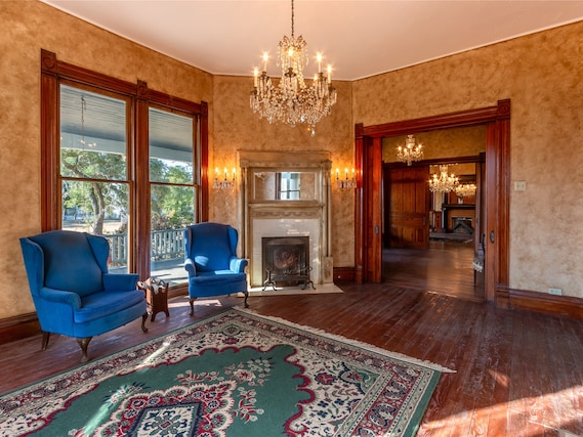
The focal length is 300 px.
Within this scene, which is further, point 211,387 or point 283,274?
point 283,274

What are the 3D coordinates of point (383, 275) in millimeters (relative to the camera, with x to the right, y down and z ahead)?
(1832, 1145, 6135)

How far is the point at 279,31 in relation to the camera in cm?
396

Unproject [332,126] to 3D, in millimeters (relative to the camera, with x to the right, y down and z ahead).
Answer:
(731, -1658, 5505)

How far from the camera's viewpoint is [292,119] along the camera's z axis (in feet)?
10.8

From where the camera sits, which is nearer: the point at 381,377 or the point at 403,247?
the point at 381,377

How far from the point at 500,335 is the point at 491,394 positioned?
1341 mm

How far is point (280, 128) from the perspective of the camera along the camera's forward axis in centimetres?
534

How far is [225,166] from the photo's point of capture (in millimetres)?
5254

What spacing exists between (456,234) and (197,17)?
45.5 ft

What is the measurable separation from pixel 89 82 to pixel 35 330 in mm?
2992

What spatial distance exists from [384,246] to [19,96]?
9980 millimetres

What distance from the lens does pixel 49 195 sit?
340cm

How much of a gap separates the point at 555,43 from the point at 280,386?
5.16 metres

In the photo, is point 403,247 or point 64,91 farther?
point 403,247

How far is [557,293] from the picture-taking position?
13.1 feet

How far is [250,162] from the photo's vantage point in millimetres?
5126

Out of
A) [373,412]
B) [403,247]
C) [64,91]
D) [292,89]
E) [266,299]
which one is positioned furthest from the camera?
[403,247]

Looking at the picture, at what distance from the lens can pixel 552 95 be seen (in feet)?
13.0

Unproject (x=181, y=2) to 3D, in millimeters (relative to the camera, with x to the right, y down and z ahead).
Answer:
(-1234, -2427, 3387)

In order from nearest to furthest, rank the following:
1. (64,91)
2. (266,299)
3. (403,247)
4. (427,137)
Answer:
(64,91)
(266,299)
(427,137)
(403,247)

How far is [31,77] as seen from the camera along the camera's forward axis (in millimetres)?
3263

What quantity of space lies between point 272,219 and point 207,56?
108 inches
